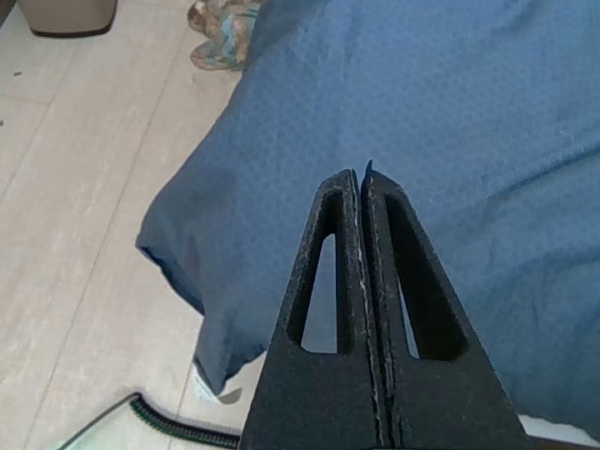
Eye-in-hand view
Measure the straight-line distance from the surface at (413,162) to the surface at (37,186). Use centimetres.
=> 63
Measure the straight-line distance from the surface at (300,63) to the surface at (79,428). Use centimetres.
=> 52
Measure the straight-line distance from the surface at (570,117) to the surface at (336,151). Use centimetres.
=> 15
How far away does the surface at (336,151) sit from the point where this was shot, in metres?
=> 0.33
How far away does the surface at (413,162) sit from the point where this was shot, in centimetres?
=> 32
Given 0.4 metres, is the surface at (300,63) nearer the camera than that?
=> Yes
